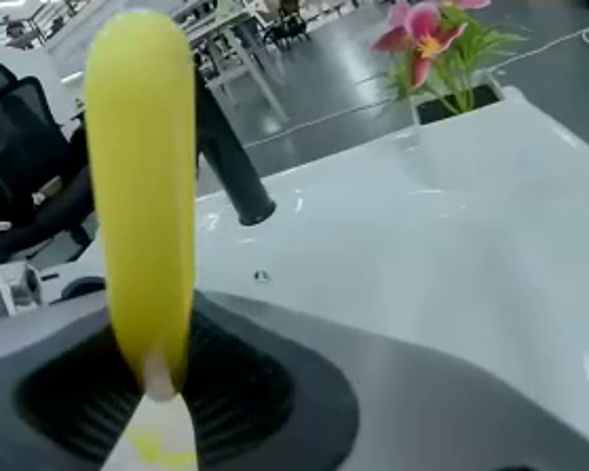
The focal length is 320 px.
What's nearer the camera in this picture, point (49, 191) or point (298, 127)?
Closer: point (49, 191)
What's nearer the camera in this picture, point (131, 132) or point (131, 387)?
Closer: point (131, 132)
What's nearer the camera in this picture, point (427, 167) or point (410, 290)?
Closer: point (410, 290)
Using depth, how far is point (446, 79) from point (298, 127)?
About 181.4 cm, straight-line.
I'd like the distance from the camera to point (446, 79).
It's about 22.4 cm away.
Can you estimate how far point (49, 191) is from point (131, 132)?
roughly 143.1 cm
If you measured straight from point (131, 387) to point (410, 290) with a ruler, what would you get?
approx 19.8 cm
